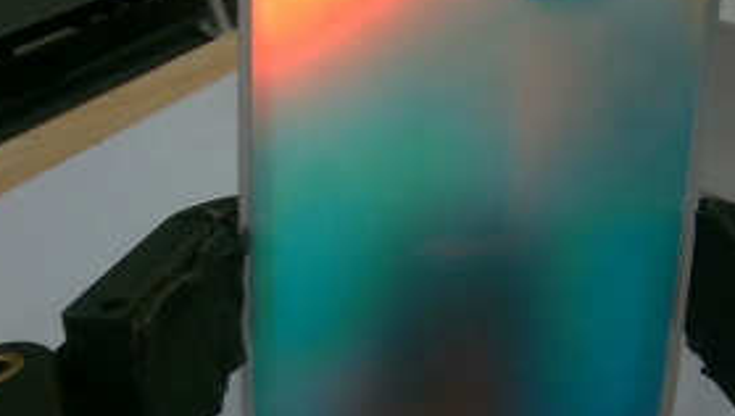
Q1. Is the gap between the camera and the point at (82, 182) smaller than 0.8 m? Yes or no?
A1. yes

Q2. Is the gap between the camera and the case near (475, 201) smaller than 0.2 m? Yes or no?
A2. yes

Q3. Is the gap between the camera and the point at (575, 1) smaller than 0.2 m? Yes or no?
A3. yes

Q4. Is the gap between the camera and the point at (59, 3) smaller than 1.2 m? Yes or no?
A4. no

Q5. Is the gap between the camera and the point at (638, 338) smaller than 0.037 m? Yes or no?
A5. no

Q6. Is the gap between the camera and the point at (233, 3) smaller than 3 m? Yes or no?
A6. yes

